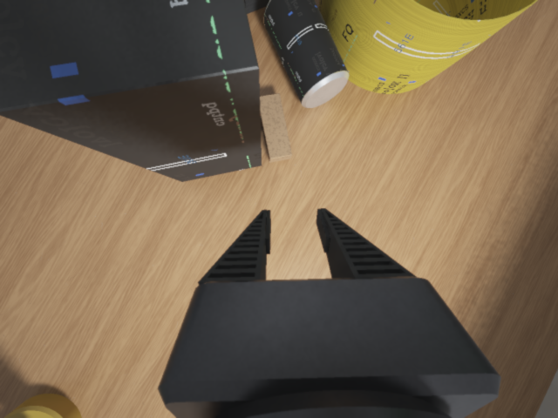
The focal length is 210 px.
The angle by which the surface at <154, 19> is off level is 0 degrees.
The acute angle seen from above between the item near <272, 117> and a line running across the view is 78 degrees.
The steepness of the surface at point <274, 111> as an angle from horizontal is 0 degrees.
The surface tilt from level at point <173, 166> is 90 degrees.
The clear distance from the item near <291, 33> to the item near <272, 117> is 0.8 inches.
